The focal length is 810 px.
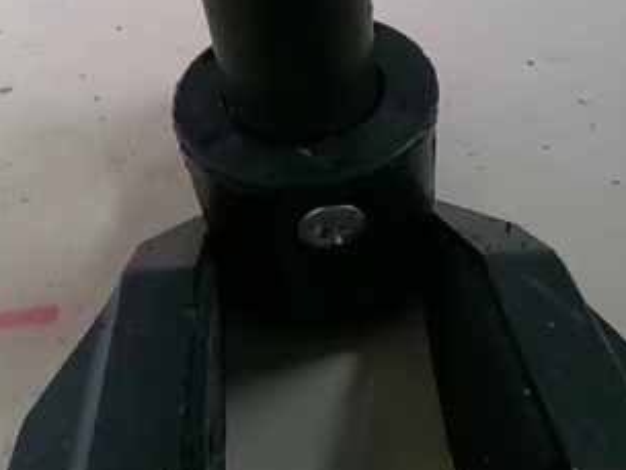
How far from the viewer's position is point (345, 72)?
7.5 centimetres

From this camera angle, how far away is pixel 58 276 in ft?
0.350

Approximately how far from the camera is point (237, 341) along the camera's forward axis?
0.100 m

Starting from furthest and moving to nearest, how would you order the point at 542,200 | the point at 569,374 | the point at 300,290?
1. the point at 542,200
2. the point at 300,290
3. the point at 569,374

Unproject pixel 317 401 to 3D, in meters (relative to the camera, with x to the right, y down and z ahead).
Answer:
(0.000, 0.019, 0.097)

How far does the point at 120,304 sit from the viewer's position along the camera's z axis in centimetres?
7.4

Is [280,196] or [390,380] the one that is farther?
[390,380]

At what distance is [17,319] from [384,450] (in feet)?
0.161

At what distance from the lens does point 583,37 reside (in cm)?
13.2

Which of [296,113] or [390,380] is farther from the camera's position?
[390,380]

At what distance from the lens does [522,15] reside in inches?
5.29

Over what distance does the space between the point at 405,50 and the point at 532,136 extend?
43 millimetres

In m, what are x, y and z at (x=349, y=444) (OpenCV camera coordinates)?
(0.004, 0.024, 0.095)

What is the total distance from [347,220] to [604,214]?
0.050m

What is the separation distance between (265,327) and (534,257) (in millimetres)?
36

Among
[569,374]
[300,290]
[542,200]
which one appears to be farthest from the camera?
[542,200]

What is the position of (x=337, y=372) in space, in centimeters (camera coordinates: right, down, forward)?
(0.3, 1.6, 9.9)

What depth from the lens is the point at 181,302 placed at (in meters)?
0.075

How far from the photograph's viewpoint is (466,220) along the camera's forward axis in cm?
8.8

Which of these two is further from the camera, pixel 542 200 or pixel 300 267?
pixel 542 200

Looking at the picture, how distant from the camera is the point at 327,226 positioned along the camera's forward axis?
3.14 inches

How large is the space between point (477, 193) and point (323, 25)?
5.2cm

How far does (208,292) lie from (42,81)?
0.064 metres
